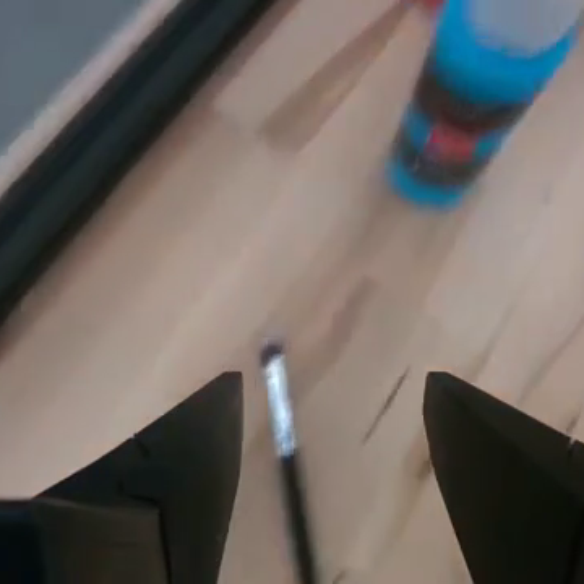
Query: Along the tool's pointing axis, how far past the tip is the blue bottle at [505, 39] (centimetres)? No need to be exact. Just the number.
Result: 4
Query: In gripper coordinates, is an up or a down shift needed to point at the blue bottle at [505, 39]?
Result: up
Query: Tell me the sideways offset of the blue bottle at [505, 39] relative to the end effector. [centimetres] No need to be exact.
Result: right by 4
